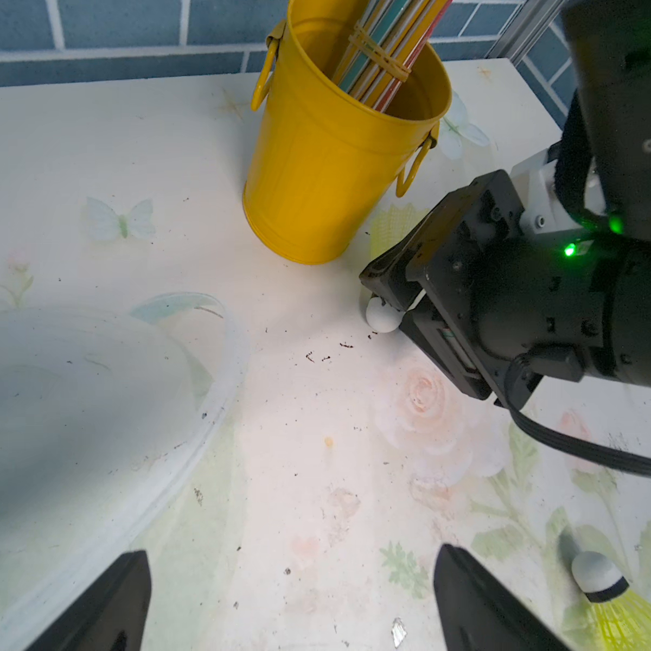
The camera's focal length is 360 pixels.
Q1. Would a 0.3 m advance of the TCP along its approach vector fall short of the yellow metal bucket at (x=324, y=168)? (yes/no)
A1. no

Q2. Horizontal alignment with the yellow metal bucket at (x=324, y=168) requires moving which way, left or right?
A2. right

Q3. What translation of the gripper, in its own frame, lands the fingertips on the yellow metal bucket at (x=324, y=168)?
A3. right by 0.018 m, then up by 0.079 m, then forward by 0.160 m

